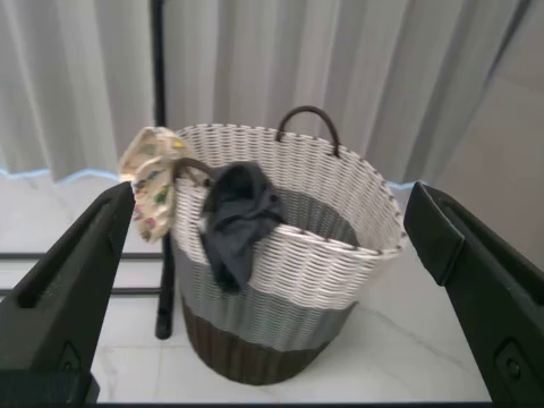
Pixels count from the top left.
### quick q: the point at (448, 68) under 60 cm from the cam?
no

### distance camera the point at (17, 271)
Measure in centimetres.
95.0 cm

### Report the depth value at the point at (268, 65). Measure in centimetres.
126.1 cm

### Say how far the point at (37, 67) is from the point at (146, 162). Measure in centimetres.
94.0 cm

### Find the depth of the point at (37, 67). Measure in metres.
1.159 m

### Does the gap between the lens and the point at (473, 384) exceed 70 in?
no

